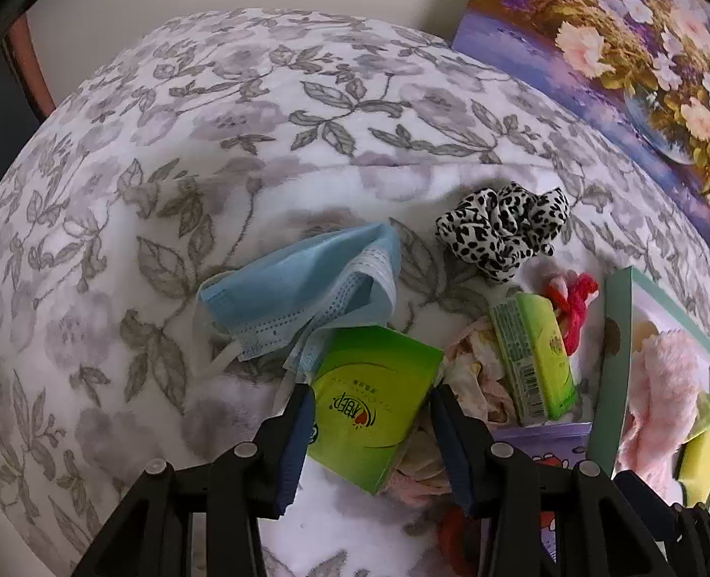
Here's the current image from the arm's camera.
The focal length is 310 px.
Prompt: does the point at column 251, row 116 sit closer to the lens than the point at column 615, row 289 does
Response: no

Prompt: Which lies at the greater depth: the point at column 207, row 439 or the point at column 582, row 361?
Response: point at column 582, row 361

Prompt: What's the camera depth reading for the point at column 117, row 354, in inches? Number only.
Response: 5.3

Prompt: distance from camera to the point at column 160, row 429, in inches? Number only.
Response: 4.9

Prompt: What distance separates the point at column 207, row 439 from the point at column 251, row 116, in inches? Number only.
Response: 8.8

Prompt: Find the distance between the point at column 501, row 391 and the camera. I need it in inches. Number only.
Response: 5.1

